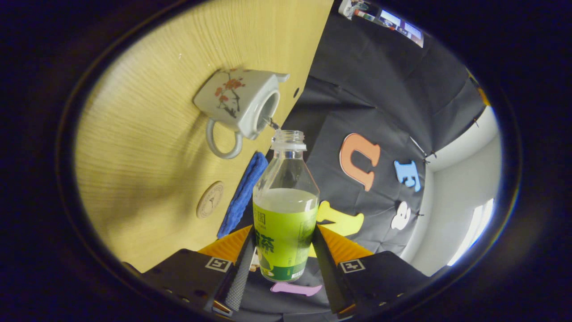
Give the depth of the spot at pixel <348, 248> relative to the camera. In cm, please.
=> Close to 8.8 centimetres.
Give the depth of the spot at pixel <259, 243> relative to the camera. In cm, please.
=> Close to 11.8 centimetres.
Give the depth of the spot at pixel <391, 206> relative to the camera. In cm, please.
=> Close to 78.3 centimetres.
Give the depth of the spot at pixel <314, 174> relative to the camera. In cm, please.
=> Close to 71.4 centimetres.
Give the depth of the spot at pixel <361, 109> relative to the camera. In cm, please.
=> Close to 90.4 centimetres.
